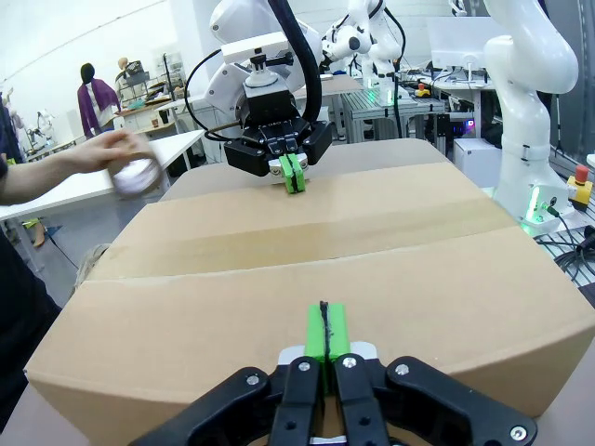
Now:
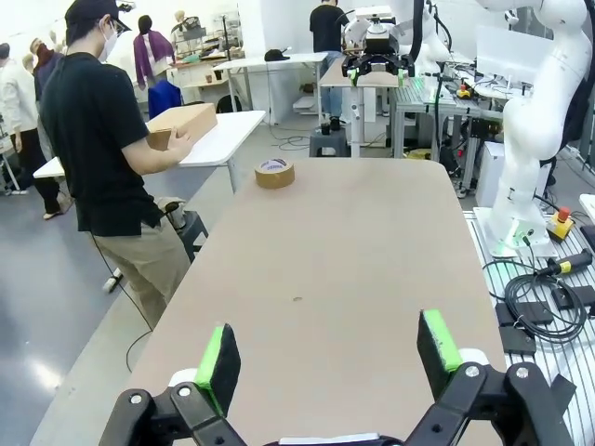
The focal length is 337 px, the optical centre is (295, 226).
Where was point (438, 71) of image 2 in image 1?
[392, 70]
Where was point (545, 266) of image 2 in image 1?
[581, 239]
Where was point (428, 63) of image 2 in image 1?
[380, 64]
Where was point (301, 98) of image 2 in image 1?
hidden
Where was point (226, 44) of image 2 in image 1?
[170, 86]
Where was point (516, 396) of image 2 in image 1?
on the gripper
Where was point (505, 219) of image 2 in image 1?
[521, 189]
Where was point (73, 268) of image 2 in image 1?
hidden
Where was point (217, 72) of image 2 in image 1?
[162, 114]
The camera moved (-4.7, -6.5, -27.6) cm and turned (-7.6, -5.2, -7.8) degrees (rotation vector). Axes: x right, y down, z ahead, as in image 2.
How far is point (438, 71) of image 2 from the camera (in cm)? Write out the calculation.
Same point in image 1: (392, 70)
Lens distortion: too large to triangulate
Depth by eye ≈ 203.3 cm
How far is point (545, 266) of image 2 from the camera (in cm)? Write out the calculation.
Same point in image 1: (581, 239)
Lens distortion: too large to triangulate
Depth by eye ≈ 75.1 cm
